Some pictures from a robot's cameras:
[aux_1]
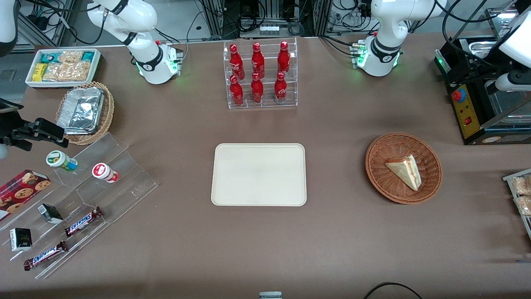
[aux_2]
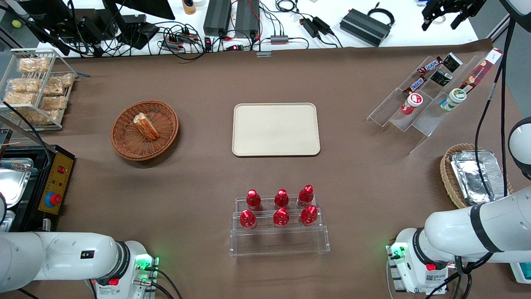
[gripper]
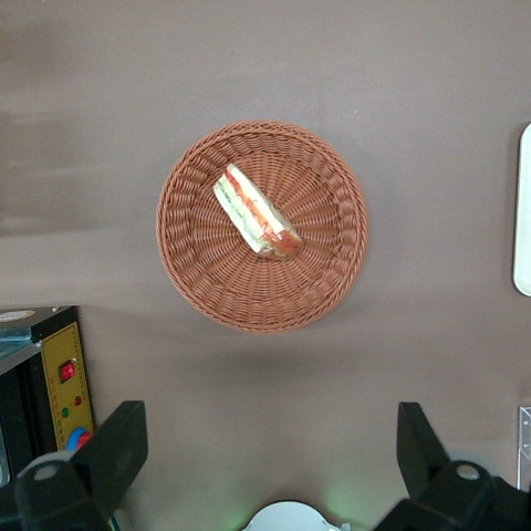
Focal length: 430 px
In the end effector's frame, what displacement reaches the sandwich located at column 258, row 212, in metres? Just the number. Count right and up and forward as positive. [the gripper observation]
[-0.047, 0.062, 0.390]
